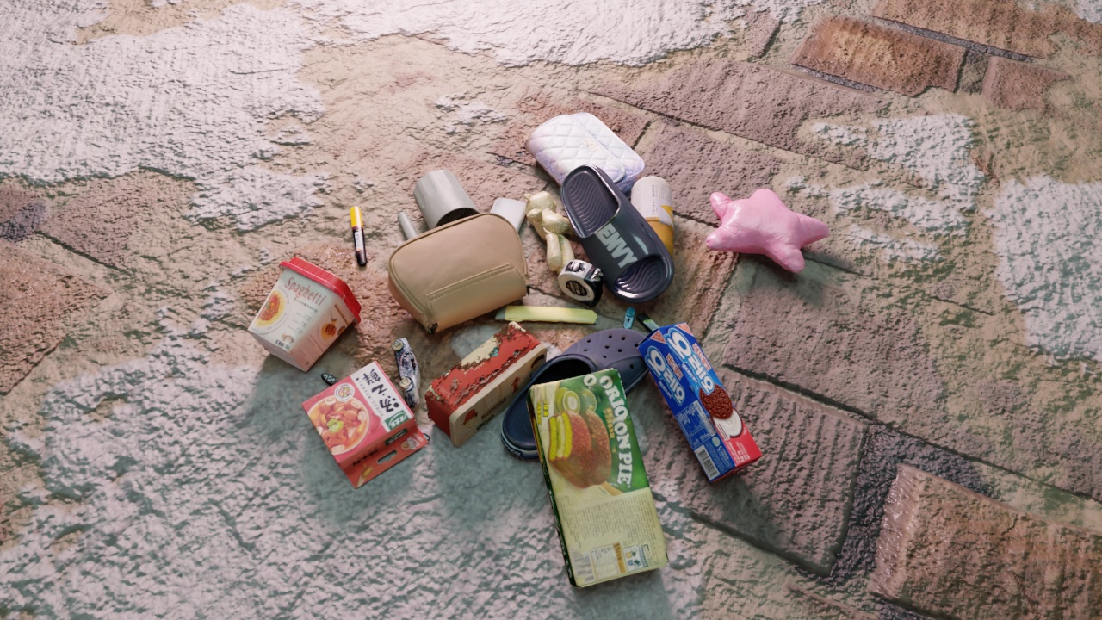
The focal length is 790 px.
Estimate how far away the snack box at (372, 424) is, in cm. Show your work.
Opposite edges: (339, 380), (393, 465)
Actual span ≈ 13.2 cm
Apparent span = √((393 - 339)² + (465 - 380)²) = 101 px
Distance from the camera = focal length · actual span / apparent span = 790 · 13.2 / 101 = 103.2 cm
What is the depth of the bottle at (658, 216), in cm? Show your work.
Opposite edges: (664, 179), (669, 253)
Actual span ≈ 11.7 cm
Apparent span = √((669 - 664)² + (253 - 179)²) = 74 px
Distance from the camera = focal length · actual span / apparent span = 790 · 11.7 / 74 = 124.9 cm
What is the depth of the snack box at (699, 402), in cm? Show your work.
Opposite edges: (656, 326), (736, 471)
Actual span ≈ 21.6 cm
Apparent span = √((736 - 656)² + (471 - 326)²) = 166 px
Distance from the camera = focal length · actual span / apparent span = 790 · 21.6 / 166 = 102.8 cm
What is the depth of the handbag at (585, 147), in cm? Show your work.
Opposite edges: (548, 119), (628, 192)
Actual span ≈ 18.4 cm
Apparent span = √((628 - 548)² + (192 - 119)²) = 108 px
Distance from the camera = focal length · actual span / apparent span = 790 · 18.4 / 108 = 134.6 cm
